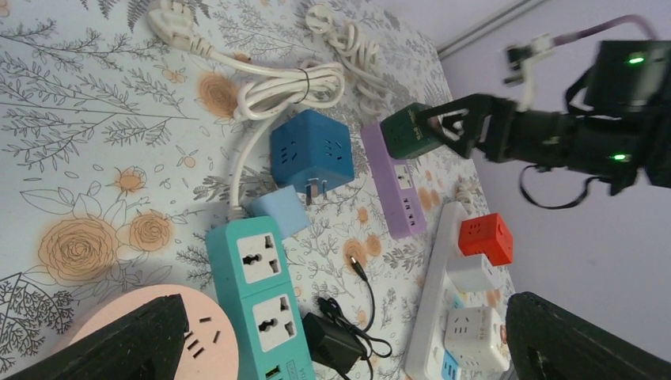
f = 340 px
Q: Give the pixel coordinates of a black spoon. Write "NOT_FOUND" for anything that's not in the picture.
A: NOT_FOUND
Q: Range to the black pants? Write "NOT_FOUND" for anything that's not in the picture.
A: NOT_FOUND
Q: Locate the pink strip and estimate the distance from the camera (millimeters). Write "NOT_FOUND" for anything that's not in the picture.
A: <221, 360>, 220 mm
Q: The purple strip is how far from the camera? Write "NOT_FOUND" for anything that's not in the picture.
A: 444 mm
Q: How far back is the surface at <451, 186> relative to the teal strip at pixel <265, 289>, as seen by the camera? Write "NOT_FOUND" for anything that's not in the picture.
A: 398 mm
